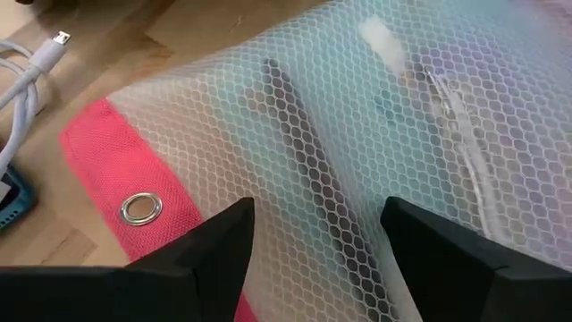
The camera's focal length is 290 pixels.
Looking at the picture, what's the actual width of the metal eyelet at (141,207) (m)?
Approximately 0.017 m.
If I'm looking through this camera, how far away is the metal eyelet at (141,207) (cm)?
The metal eyelet at (141,207) sits about 11.9 cm away.
